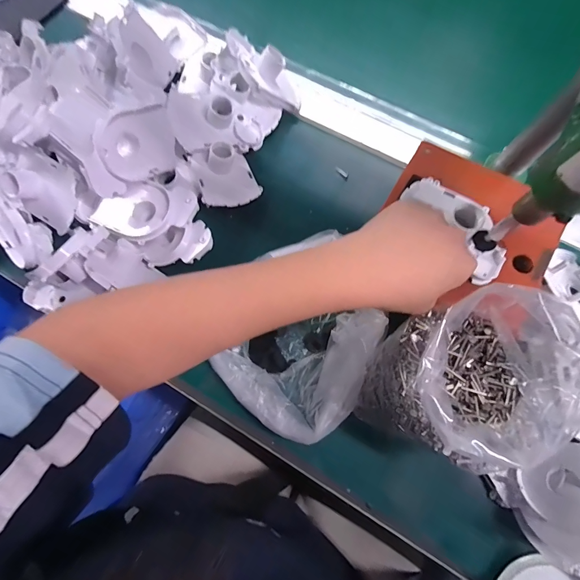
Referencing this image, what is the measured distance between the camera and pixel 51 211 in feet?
1.14

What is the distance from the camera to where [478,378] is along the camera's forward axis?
25.5cm

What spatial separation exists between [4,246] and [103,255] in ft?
0.48

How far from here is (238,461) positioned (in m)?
0.44

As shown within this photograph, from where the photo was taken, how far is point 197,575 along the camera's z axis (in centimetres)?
19.6

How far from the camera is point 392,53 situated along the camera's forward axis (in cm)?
162.2

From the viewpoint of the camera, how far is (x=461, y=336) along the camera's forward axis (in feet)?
0.85

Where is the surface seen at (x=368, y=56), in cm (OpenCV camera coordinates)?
(38.8, -115.0, 165.4)

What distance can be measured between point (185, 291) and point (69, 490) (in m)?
0.14

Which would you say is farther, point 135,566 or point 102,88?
point 102,88

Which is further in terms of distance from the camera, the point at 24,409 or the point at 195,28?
the point at 195,28

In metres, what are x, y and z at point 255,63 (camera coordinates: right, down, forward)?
(-0.040, -0.259, 0.383)

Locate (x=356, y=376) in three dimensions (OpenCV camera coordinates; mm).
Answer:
(60, 78, 303)

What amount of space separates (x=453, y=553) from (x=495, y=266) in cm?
26.4

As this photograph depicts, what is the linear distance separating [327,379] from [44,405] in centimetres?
21.7

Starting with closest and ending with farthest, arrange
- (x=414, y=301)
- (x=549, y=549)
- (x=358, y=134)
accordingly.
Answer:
(x=414, y=301), (x=549, y=549), (x=358, y=134)

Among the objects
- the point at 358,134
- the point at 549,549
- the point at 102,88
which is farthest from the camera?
the point at 358,134

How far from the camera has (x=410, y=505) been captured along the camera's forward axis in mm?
327

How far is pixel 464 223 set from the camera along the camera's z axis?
0.29 m

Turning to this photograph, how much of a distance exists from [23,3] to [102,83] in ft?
0.92

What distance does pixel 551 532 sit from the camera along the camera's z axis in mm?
277

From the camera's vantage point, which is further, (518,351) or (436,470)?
(436,470)

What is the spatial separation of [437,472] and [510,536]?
74 mm
